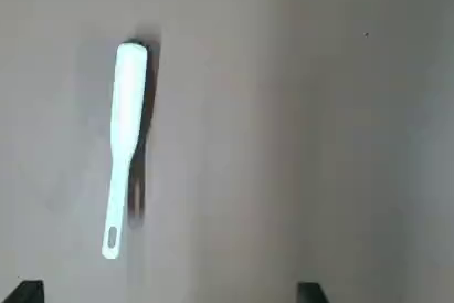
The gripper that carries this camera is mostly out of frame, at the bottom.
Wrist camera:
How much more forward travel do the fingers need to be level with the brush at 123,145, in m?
Roughly 0.414 metres ahead of the tips.
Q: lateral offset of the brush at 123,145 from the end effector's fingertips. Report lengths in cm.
9.6 centimetres to the left, approximately.
